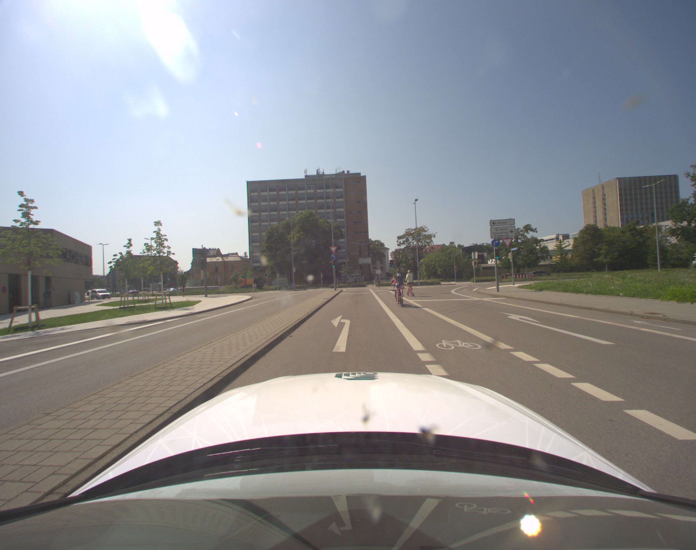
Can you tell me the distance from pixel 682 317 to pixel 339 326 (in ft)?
32.6

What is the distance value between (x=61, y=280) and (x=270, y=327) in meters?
34.0

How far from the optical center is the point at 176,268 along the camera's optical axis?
715 inches

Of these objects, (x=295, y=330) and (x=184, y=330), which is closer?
(x=295, y=330)

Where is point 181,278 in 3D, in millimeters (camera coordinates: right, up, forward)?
(-49861, -1579, 75565)

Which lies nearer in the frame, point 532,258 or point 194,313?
point 194,313

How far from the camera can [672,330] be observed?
654 cm

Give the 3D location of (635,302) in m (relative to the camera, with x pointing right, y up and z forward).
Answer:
(11.31, -1.15, 10.43)

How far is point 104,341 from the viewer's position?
7.73 meters

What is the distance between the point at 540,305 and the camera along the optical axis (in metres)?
11.9

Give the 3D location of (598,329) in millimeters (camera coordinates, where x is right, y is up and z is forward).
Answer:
(6392, -1454, 6788)

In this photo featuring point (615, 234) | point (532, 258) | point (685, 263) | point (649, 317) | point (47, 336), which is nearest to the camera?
point (649, 317)

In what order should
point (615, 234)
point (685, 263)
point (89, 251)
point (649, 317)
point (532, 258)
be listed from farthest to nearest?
1. point (615, 234)
2. point (685, 263)
3. point (532, 258)
4. point (89, 251)
5. point (649, 317)

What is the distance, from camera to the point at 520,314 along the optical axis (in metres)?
9.50

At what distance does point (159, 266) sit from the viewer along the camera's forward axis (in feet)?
58.6

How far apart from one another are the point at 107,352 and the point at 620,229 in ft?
327

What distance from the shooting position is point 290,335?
6.89m

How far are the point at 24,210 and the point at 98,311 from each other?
36.7 feet

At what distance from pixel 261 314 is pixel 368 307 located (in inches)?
192

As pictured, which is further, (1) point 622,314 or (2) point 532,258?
(2) point 532,258

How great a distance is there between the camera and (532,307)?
11454 mm

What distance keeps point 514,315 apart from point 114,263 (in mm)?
27821

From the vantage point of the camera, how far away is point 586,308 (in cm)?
1037
